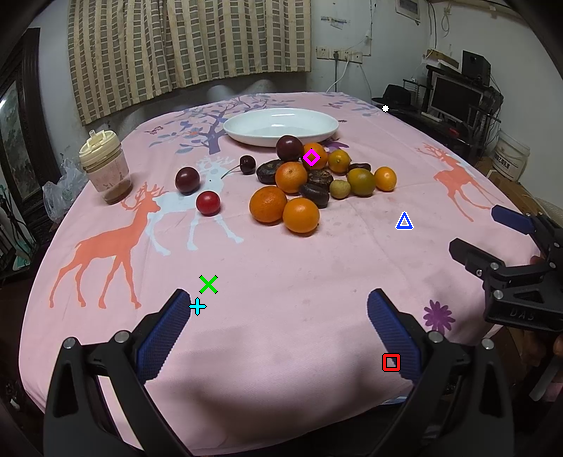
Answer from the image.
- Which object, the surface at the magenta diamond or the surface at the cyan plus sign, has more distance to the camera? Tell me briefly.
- Farther: the surface at the magenta diamond
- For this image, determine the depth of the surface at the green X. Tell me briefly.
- Estimated at 0.191m.
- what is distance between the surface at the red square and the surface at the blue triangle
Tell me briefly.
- Roughly 0.175m in a straight line.
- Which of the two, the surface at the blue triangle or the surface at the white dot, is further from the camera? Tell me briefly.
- It would be the surface at the white dot.
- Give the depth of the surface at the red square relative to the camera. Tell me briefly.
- 0.125m.
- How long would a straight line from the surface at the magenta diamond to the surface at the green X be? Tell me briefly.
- Roughly 0.231m in a straight line.
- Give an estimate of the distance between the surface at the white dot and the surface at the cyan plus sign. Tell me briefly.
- Looks like 1.580m.
